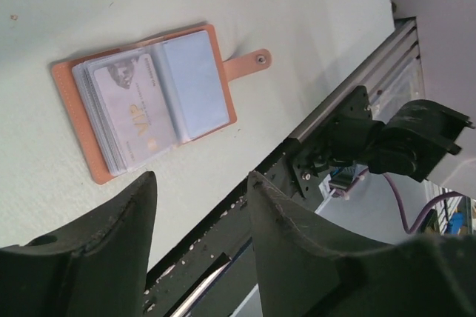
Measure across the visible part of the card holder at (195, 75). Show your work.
True size ≈ 10.1 cm
Edges: (151, 39), (191, 141)
Size in the image = √((191 - 151)² + (141 - 39)²) = 110 px
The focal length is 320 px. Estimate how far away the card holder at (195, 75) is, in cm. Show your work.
Depth = focal length × true size / size in the image = 320 × 10.1 / 110 = 29.4 cm
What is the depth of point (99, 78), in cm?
24.8
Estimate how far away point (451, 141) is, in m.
0.336
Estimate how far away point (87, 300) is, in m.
0.062
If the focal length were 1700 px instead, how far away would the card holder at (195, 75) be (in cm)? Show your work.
Depth = focal length × true size / size in the image = 1700 × 10.1 / 110 = 156.1 cm
